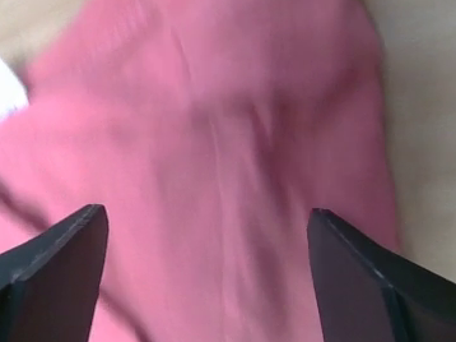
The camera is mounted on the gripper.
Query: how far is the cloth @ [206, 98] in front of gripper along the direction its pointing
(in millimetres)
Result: About 49 millimetres, forward only.
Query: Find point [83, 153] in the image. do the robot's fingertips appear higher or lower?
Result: In the image, the robot's fingertips appear lower than point [83, 153].
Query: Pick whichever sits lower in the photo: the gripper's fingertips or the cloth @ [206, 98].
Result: The gripper's fingertips are lower in the photo.
